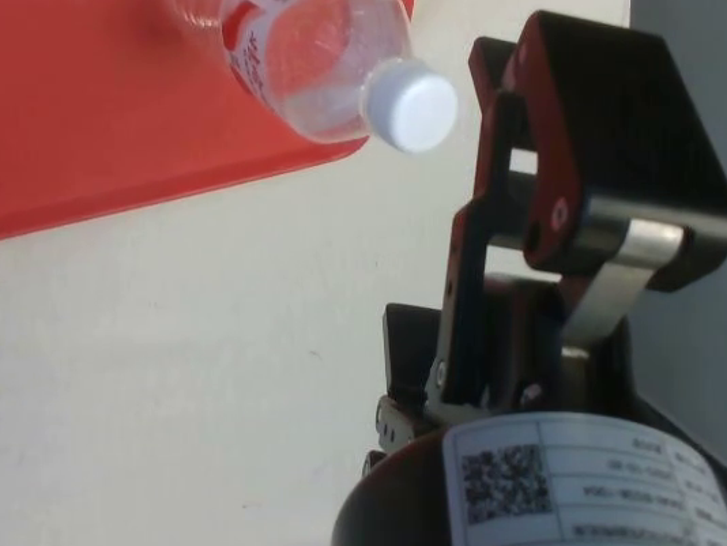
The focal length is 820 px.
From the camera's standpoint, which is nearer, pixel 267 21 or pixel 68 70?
pixel 267 21

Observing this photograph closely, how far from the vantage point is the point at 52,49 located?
0.457 meters

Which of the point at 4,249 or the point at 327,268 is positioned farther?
the point at 327,268

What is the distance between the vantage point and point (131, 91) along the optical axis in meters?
0.489

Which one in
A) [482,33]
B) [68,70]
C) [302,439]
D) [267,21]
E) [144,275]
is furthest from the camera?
[302,439]

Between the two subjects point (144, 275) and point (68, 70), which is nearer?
point (68, 70)

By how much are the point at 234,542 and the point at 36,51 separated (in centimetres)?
46.3

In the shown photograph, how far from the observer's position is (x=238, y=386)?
64.6 cm

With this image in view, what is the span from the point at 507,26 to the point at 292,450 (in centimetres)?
38.5

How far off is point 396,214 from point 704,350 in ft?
2.924

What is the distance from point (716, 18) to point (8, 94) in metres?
0.998

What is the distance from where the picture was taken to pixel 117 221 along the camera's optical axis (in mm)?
526

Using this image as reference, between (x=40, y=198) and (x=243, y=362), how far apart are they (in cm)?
20.8

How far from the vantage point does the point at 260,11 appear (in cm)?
35.8

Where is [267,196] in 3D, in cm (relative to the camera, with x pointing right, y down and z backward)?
(-6.6, -5.3, -57.4)

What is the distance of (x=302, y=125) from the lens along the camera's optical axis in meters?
0.364

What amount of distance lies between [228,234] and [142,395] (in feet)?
0.453

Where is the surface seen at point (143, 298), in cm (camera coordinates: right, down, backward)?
(-15.0, 1.8, -56.3)

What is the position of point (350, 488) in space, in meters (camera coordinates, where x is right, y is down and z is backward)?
(-0.012, 0.205, -0.780)

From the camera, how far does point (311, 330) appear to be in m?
0.655

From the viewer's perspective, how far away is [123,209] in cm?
50.8

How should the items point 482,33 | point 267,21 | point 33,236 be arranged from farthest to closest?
point 482,33 > point 33,236 > point 267,21

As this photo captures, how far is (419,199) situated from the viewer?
646 millimetres
